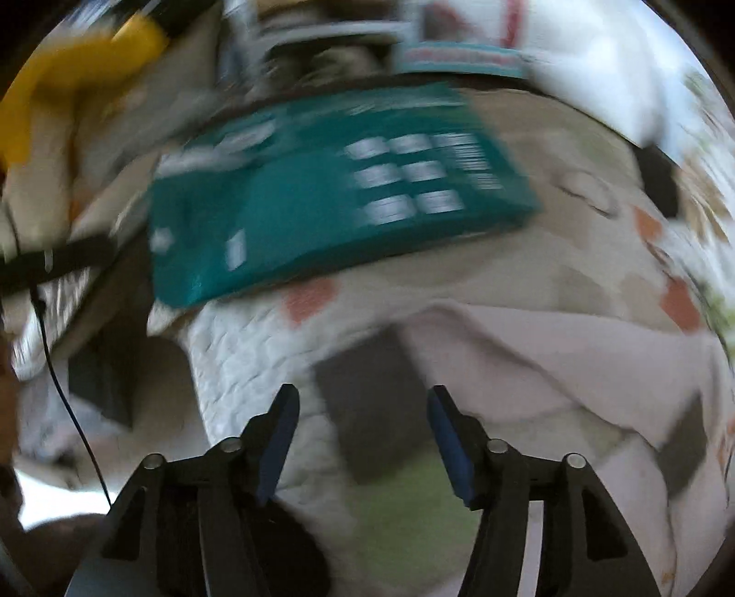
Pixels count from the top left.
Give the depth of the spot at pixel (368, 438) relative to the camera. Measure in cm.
14.8
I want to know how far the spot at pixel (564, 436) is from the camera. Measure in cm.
13.8
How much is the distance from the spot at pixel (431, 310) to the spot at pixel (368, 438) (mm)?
93
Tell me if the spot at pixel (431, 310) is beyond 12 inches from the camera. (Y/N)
N
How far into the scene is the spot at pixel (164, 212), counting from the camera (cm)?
18.2
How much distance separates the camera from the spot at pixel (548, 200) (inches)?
9.8
